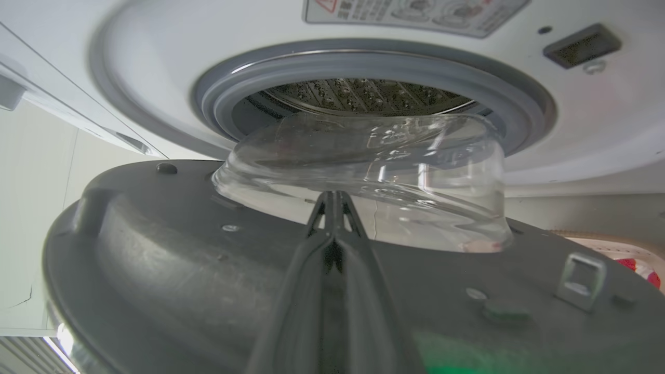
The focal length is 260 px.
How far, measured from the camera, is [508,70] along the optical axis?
0.446ft

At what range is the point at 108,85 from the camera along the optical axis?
6.66 inches

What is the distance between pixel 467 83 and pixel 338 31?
85 millimetres

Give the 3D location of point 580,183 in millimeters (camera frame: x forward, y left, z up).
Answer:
(317, -320, 0)

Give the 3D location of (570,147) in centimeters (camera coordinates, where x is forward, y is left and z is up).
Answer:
(22.1, -21.4, 3.2)

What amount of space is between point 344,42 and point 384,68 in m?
0.031

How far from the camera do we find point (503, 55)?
0.125 meters

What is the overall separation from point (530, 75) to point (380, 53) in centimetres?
8.4

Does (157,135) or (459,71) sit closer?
(459,71)

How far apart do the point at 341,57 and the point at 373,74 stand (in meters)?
0.023

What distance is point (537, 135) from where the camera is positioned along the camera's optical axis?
0.681 ft

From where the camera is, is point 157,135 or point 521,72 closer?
point 521,72

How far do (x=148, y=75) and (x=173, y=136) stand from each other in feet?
0.452

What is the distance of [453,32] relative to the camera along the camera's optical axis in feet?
0.374

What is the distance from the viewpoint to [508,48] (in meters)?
0.119

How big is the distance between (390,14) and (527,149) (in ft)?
0.695

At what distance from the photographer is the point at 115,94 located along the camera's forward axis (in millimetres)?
182

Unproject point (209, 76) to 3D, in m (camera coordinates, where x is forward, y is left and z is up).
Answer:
(0.162, 0.076, 0.068)

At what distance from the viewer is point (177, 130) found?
0.264 meters

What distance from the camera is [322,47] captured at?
0.433ft
